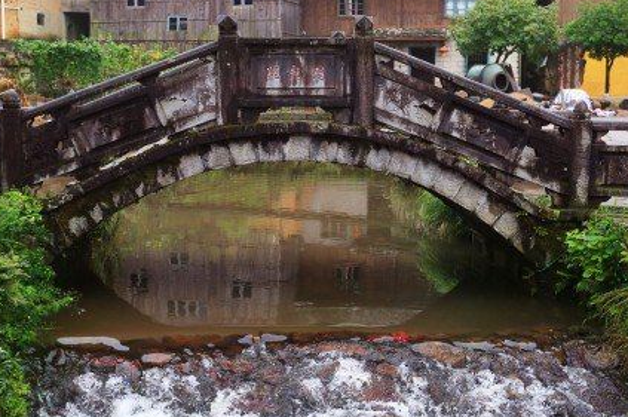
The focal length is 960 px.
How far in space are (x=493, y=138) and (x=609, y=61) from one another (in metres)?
24.2

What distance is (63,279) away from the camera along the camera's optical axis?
1172 cm

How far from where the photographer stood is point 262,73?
10.6 m

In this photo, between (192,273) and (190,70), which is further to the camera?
(192,273)

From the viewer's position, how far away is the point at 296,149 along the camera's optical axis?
10.6m

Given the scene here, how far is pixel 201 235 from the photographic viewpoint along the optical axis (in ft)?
48.6

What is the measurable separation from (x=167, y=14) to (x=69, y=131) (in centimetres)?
2909

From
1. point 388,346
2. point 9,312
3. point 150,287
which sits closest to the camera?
point 9,312

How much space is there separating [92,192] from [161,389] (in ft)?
9.80

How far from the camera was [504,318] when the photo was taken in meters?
10.6

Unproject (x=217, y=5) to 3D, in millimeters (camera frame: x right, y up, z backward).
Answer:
(-3849, 8117, -38017)

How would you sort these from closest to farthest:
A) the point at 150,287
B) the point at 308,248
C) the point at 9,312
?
1. the point at 9,312
2. the point at 150,287
3. the point at 308,248

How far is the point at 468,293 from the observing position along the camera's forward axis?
1175 centimetres

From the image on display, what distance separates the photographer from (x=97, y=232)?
1293cm

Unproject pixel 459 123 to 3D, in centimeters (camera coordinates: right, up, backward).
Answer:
(158, 92, -1048)

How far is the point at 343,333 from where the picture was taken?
31.9ft

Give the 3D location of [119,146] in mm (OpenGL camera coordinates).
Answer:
(-2113, 677, -10359)

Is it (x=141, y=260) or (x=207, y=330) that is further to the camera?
(x=141, y=260)

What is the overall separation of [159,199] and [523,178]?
906cm

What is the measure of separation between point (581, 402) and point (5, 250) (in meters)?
5.26

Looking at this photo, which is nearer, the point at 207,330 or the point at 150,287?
the point at 207,330

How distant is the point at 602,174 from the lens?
10.3m

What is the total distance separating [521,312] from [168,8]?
30168 mm
